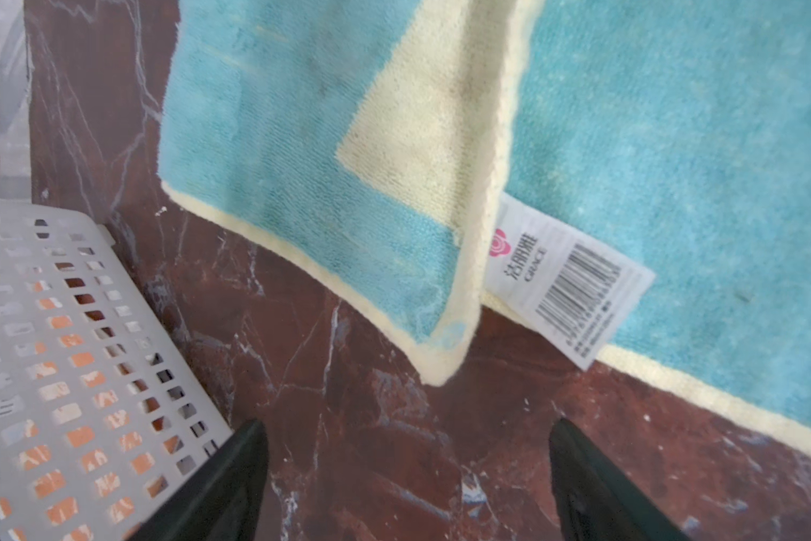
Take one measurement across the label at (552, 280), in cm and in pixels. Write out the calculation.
True size ≈ 3.1 cm
Edges: (528, 323), (581, 232)
Size in pixels = √((581 - 528)² + (323 - 232)²) = 105 px
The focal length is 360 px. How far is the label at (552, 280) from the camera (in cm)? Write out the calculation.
Distance = focal length · true size / size in pixels = 360 · 3.1 / 105 = 10.6 cm
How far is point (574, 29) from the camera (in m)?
0.100
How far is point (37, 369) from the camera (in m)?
0.145
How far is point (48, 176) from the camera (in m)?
0.255
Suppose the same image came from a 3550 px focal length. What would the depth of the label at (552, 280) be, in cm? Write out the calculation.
Distance = focal length · true size / size in pixels = 3550 · 3.1 / 105 = 104.8 cm
